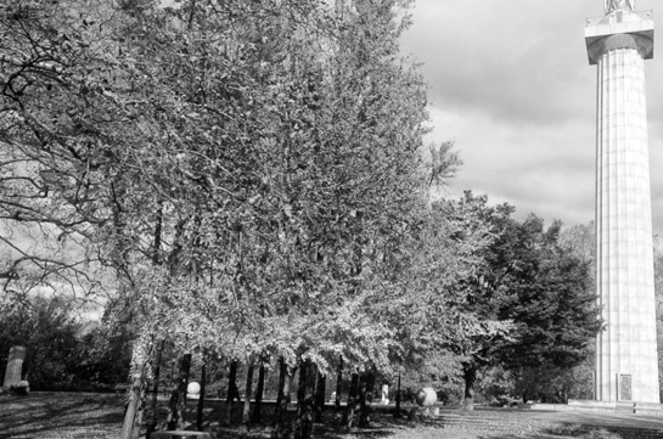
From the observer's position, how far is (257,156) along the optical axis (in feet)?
20.7

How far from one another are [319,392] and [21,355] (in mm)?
14729

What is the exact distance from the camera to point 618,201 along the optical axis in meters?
47.4

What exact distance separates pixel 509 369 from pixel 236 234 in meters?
39.3

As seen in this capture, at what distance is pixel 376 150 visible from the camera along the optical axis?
1796 centimetres

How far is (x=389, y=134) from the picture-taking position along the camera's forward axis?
753 inches

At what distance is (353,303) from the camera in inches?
612

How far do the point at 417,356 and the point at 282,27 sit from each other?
1534 centimetres

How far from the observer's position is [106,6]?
15236 millimetres

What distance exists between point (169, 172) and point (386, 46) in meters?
14.6

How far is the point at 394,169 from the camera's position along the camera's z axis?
61.2 feet

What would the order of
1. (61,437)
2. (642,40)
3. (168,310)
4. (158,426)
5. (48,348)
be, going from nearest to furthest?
(168,310), (61,437), (158,426), (48,348), (642,40)

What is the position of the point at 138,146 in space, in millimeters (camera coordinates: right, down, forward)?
(-1809, -693, 5943)

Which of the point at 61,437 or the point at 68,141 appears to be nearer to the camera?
the point at 68,141

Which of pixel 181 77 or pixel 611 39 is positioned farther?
pixel 611 39

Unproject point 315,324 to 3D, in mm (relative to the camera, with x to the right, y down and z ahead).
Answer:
(-359, 2512, 15110)

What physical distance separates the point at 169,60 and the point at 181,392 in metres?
10.4

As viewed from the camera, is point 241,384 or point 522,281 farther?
point 241,384

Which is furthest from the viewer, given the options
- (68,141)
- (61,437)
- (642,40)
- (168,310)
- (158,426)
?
(642,40)

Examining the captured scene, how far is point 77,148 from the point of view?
22.4 ft

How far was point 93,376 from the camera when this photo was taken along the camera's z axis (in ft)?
129

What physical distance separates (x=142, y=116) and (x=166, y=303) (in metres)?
7.95

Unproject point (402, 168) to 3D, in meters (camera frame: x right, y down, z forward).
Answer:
(2.24, -1.62, 19.28)
